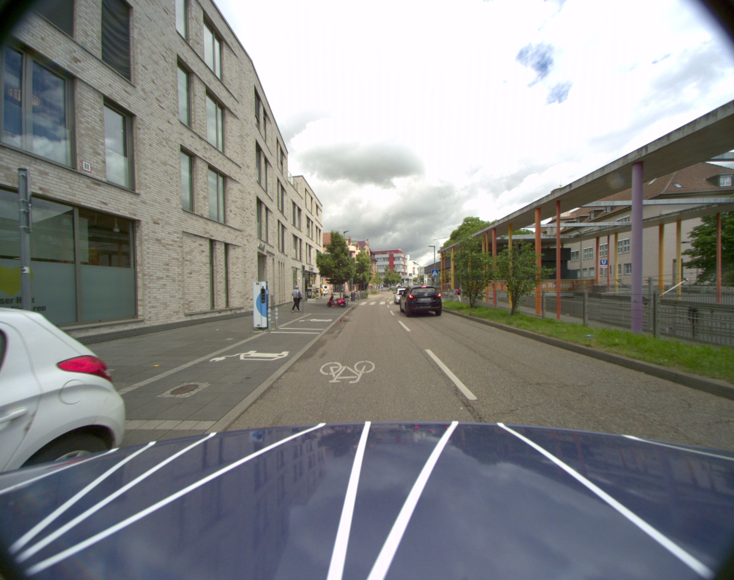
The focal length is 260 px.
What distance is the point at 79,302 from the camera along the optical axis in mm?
6942

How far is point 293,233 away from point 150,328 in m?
18.9

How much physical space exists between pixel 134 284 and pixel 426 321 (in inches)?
456

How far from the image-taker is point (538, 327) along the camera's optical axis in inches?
335

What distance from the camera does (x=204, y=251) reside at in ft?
36.7

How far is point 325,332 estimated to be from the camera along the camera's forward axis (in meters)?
10.1

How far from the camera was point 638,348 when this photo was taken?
532 cm

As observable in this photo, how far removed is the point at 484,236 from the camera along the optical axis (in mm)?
23679

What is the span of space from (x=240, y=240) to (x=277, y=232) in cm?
686

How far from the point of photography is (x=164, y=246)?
9.26 m

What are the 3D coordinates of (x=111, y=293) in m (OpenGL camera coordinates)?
(-7.72, -0.01, -7.76)

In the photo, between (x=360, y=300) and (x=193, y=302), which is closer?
(x=193, y=302)

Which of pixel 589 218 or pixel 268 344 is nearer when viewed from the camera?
pixel 268 344

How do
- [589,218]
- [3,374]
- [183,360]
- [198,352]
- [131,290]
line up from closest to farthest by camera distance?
[3,374], [183,360], [198,352], [131,290], [589,218]

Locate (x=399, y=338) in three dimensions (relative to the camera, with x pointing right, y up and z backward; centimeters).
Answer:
(108, -160, -898)

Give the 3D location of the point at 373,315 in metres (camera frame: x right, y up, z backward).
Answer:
(0.30, -1.49, -16.83)

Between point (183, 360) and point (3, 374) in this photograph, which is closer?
point (3, 374)

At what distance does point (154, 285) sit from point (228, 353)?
460 cm

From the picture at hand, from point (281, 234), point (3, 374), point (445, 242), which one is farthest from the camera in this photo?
point (445, 242)

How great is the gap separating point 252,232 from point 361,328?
29.2 ft

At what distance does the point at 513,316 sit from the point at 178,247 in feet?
43.1

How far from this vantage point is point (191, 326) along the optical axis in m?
10.4

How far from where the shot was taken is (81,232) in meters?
7.22
